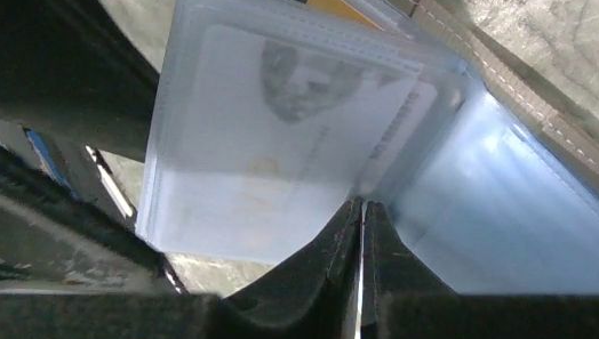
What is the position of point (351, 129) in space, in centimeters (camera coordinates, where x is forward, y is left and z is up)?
(12.5, -1.3, 1.0)

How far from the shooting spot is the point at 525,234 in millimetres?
120

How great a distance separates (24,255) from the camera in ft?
0.366

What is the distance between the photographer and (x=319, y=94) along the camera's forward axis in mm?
117

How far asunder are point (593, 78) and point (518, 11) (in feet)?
0.073

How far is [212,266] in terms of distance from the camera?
0.258 metres

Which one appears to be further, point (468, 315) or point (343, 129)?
point (343, 129)

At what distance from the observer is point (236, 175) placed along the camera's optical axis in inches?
5.36

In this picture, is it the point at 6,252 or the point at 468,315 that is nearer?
the point at 468,315

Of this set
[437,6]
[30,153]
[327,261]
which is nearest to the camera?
[327,261]

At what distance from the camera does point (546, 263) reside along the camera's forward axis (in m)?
0.119

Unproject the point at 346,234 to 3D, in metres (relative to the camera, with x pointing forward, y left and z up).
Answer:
(0.113, -0.011, -0.015)

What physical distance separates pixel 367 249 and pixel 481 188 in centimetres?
4.1

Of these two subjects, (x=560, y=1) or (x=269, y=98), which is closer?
(x=560, y=1)

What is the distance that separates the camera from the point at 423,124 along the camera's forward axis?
12.4 centimetres

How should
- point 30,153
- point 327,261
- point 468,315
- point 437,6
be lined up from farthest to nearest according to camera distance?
1. point 30,153
2. point 437,6
3. point 327,261
4. point 468,315

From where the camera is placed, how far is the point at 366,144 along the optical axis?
12.8 cm

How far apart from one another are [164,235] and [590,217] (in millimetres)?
116

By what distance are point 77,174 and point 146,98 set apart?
0.225m

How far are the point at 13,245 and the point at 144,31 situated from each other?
0.425ft

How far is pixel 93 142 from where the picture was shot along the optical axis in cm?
14.7

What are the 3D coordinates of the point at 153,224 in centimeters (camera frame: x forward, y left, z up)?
(14.9, 4.0, -1.5)

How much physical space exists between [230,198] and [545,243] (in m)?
0.084
